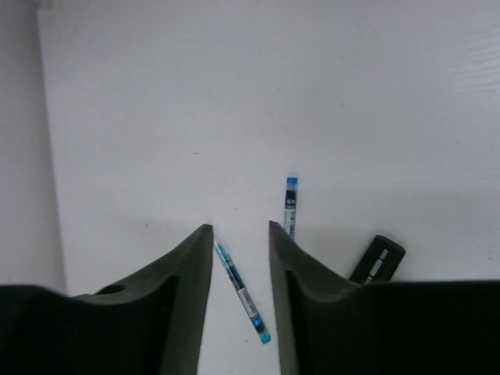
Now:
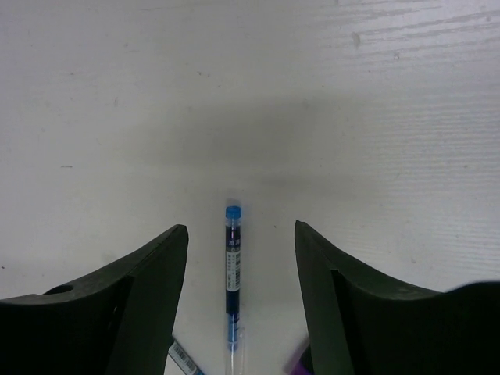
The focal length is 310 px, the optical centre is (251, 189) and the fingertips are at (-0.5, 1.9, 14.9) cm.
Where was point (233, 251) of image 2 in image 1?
[289, 209]
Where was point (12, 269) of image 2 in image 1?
[152, 225]
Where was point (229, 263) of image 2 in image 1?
[285, 218]
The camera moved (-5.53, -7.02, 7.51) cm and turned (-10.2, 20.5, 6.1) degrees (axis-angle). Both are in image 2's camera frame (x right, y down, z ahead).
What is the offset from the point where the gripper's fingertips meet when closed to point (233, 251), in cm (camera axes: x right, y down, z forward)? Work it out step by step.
Same point in image 1: (289, 209)
Lens distortion: small
Without the rotation = (289, 209) rotated by (10.2, -20.5, -6.1) degrees = (175, 155)
Shift in y = 155 - 251 = -96 px
Pixels from centre = 155 - 189 = -34 px
Depth = (focal length * move down - pixels from centre * move ahead) / shift = (310 * (-7.02) - (-34) * 7.51) / (-96) = (-2176.2 - (-255.34)) / (-96) = -1920.86 / (-96) = 20.0 cm
Right of the camera = (x - centre x) * depth / focal length = (233 - 251) * 20.0 / 310 = -1.2 cm
Down from the camera = (y - centre y) * depth / focal length = (251 - 189) * 20.0 / 310 = 4.0 cm
Offset = (right, down, depth) - fingertips = (-1.2, 4.0, 20.0) - (-0.5, 1.9, 14.9) = (-0.7, 2.1, 5.1) cm
Between the fingers? no
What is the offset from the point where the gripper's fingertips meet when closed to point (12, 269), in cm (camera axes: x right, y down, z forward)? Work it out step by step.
Same point in image 1: (152, 225)
Lens distortion: small
Without the rotation = (152, 225) rotated by (10.2, -20.5, -6.1) degrees = (11, 190)
Shift in y = 190 - 269 = -79 px
Pixels from centre = 190 - 189 = 1 px
Depth = (focal length * move down - pixels from centre * move ahead) / shift = (310 * (-7.02) - 1 * 7.51) / (-79) = (-2176.2 - 7.51) / (-79) = -2183.71 / (-79) = 27.6 cm
Right of the camera: about -21.6 cm
Down from the camera: about 7.2 cm
Offset = (right, down, depth) - fingertips = (-21.6, 7.2, 27.6) - (-0.5, 1.9, 14.9) = (-21.1, 5.3, 12.7) cm
Between the fingers? no
